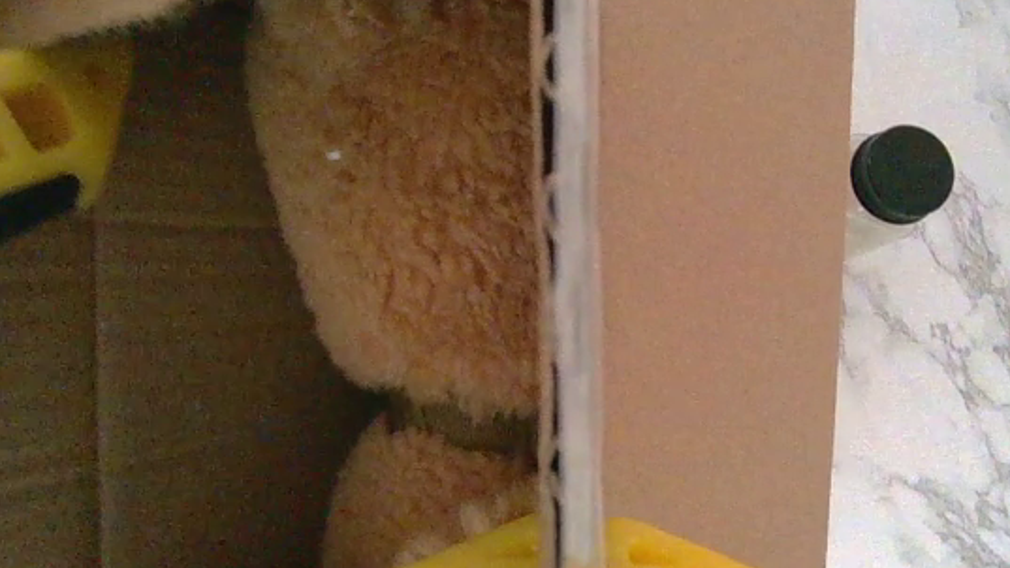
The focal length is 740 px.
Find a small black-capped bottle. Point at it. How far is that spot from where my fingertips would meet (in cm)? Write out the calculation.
Where the fingertips would meet: pixel (583, 553), depth ≈ 9.3 cm
Small black-capped bottle: pixel (903, 168), depth ≈ 32.2 cm
Forward = object depth - fingertip depth = 32.2 - 9.3 = 22.9 cm
Right of the fingertips ≈ 14.1 cm
Down from the fingertips ≈ -7.9 cm
Straight-line distance = √(forward² + right² + down²) = √(22.9² + 14.1² + (-7.9)²) = 28.0 cm
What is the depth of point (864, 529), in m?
0.404
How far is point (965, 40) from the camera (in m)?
0.460
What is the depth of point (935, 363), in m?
0.425
